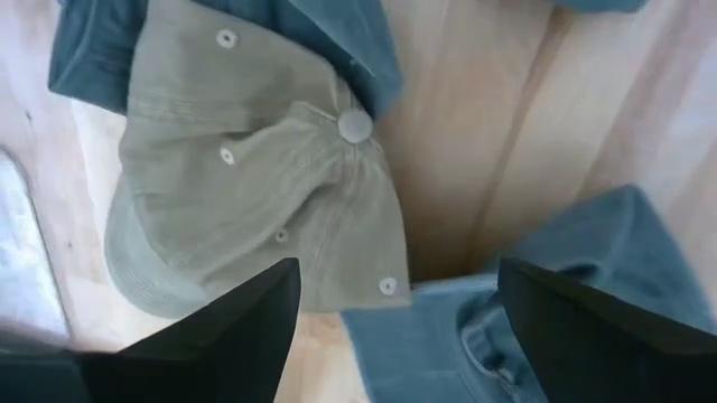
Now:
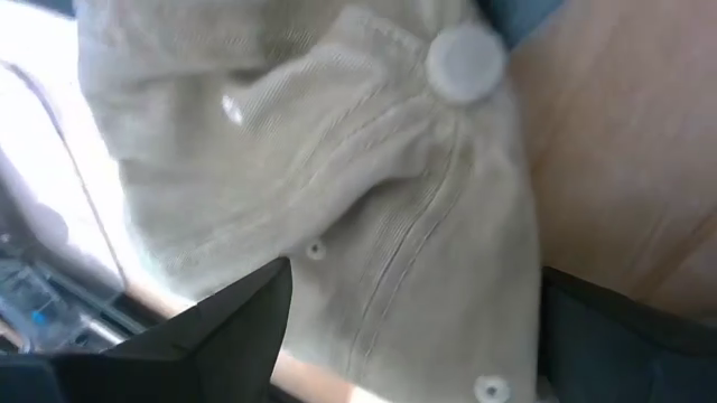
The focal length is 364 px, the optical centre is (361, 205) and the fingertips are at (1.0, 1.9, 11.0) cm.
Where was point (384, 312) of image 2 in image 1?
[328, 256]
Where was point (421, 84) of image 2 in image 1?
[337, 135]
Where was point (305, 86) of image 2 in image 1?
[275, 140]
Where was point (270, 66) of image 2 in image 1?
[253, 130]
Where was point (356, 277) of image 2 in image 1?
[309, 242]
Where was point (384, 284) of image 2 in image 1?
[327, 241]
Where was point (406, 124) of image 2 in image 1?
[330, 155]
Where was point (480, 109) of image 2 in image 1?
[364, 145]
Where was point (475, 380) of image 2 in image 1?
[379, 282]
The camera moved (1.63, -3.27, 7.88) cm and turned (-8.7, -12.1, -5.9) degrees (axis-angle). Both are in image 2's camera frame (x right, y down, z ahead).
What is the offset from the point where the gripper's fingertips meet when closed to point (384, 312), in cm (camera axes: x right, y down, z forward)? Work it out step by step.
Same point in image 1: (328, 256)
Lens distortion: small
Without the rotation = (328, 256) rotated by (8.7, 12.1, 5.9) degrees = (403, 201)
Parallax in y = 201 - 312 = -111 px
Pixels from centre = 201 - 205 = -4 px
Depth = (focal length * move down - pixels from centre * move ahead) / parallax = (364 * (-3.27) - (-4) * 7.88) / (-111) = (-1190.28 - (-31.52)) / (-111) = -1158.76 / (-111) = 10.4 cm
Right of the camera = (x - centre x) * depth / focal length = (384 - 361) * 10.4 / 364 = 0.7 cm
Down from the camera = (y - centre y) * depth / focal length = (312 - 205) * 10.4 / 364 = 3.1 cm
Offset = (right, down, depth) - fingertips = (0.7, 3.1, 10.4) - (1.0, 1.9, 11.0) = (-0.3, 1.2, -0.6) cm
Would closing now pinch that exact spot? yes
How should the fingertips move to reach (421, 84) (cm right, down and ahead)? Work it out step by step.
Same point in image 1: (337, 135)
Lens distortion: small
Without the rotation = (337, 135) rotated by (8.7, 12.1, 5.9) degrees = (426, 76)
Parallax in y = 76 - 84 = -8 px, too small to triangulate
Depth by eye ~ 9.2 cm
Right of the camera = (x - centre x) * depth / focal length = (421 - 361) * 9.2 / 364 = 1.5 cm
Down from the camera = (y - centre y) * depth / focal length = (84 - 205) * 9.2 / 364 = -3.1 cm
Offset = (right, down, depth) - fingertips = (1.5, -3.1, 9.2) - (1.0, 1.9, 11.0) = (0.5, -5.0, -1.8) cm
Would closing now pinch that exact spot? no
